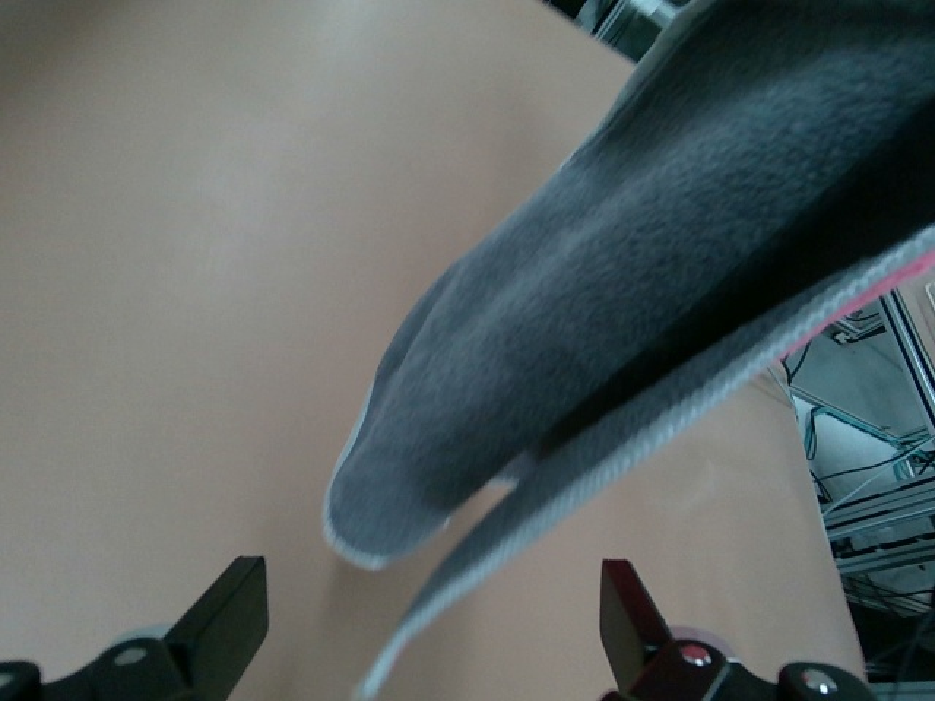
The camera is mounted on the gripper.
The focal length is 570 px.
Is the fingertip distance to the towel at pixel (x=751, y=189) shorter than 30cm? Yes
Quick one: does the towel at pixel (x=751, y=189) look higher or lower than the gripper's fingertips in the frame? Higher
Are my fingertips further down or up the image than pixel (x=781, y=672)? Up
